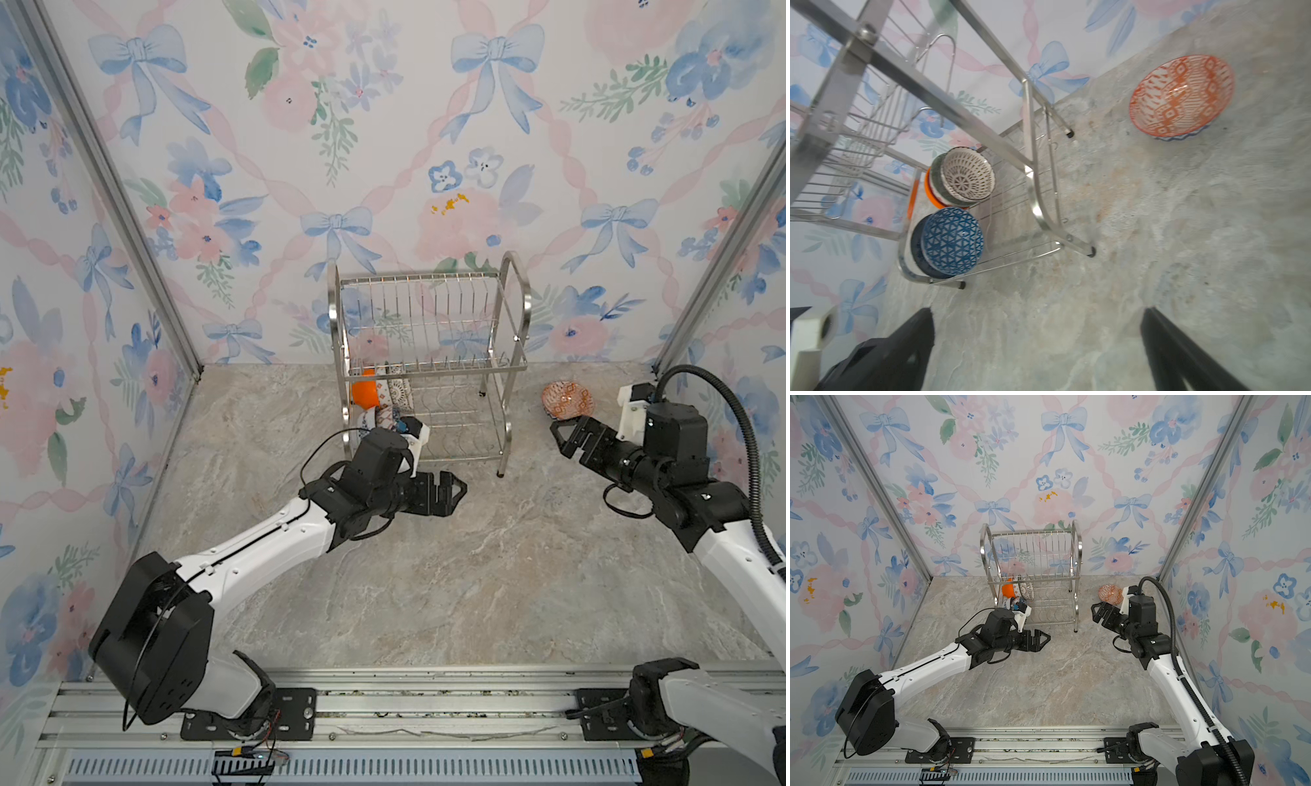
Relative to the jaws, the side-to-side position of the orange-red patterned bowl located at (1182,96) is 8.7 in right.
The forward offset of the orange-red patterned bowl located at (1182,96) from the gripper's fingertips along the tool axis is 11.5 in.
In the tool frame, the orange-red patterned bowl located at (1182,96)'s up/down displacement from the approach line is 2.5 in up.
